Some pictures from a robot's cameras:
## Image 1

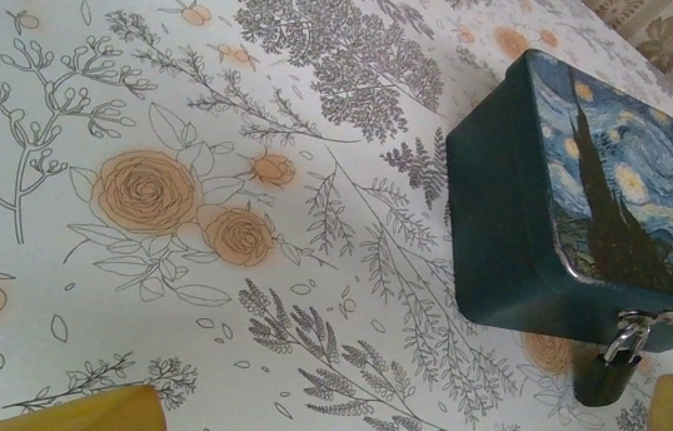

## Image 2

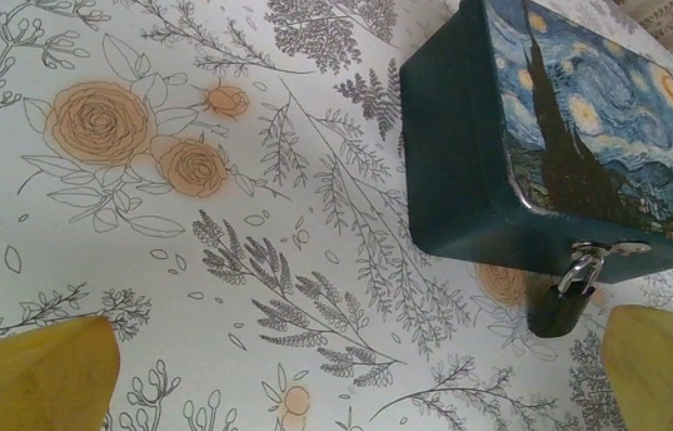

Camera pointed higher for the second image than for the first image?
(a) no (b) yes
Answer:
(a) no
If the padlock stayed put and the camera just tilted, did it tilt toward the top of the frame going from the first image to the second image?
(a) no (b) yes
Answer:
(a) no
